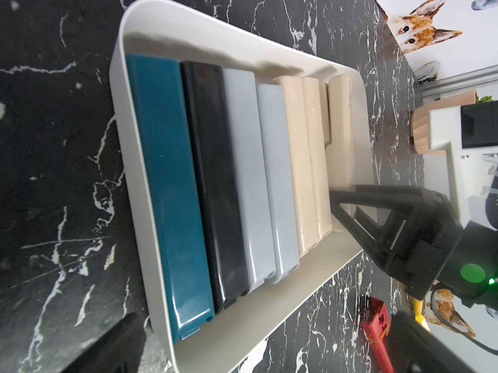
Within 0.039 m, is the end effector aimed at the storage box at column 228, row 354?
no
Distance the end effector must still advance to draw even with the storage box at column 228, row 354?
1.1 in
